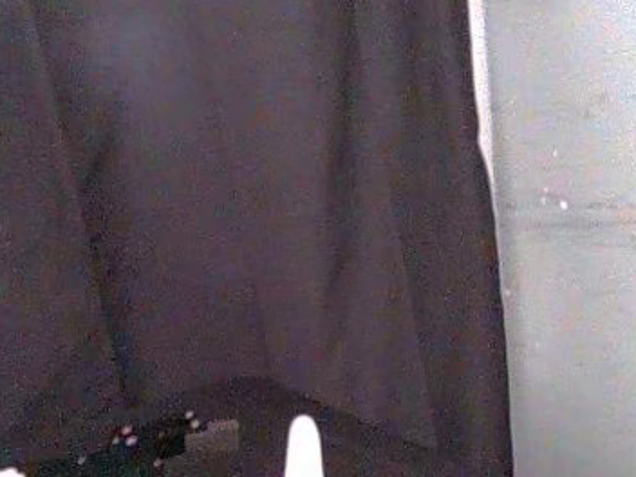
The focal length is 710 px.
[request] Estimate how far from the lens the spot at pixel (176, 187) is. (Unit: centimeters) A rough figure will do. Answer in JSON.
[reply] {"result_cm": 84}
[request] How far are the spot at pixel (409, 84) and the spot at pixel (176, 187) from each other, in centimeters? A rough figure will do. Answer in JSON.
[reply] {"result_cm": 31}
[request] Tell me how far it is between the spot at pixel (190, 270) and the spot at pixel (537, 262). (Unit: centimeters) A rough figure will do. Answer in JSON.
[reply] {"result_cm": 42}
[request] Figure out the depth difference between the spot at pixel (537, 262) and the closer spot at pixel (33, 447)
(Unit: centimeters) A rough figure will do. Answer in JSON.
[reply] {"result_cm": 13}
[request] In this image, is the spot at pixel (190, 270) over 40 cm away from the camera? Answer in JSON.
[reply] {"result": true}
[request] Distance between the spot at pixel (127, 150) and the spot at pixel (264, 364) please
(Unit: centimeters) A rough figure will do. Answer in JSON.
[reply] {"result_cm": 32}
